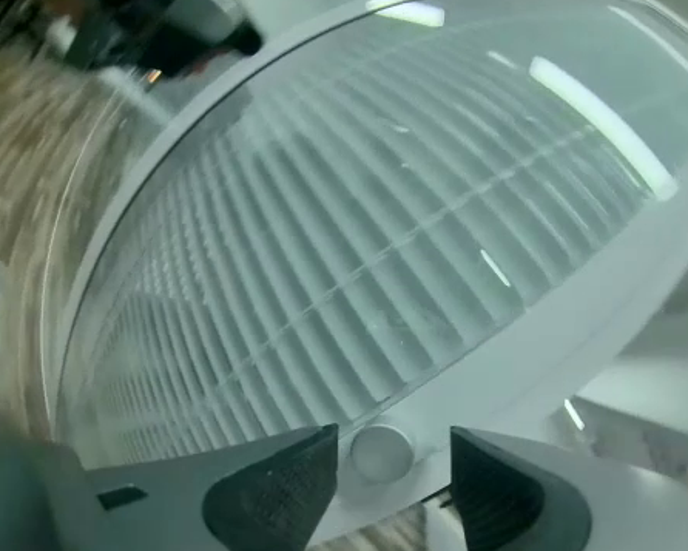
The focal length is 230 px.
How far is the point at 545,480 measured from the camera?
0.088 feet

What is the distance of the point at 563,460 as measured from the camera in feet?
0.103

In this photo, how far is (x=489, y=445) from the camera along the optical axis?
51 mm

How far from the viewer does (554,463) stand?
32 millimetres

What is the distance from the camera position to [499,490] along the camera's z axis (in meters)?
0.038

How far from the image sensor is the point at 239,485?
1.58 inches

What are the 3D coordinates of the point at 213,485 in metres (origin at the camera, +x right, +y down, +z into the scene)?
(-0.031, 0.043, 0.036)

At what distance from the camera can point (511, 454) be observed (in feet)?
0.138

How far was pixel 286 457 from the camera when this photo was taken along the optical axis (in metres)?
0.056

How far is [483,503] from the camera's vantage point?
4.2 centimetres
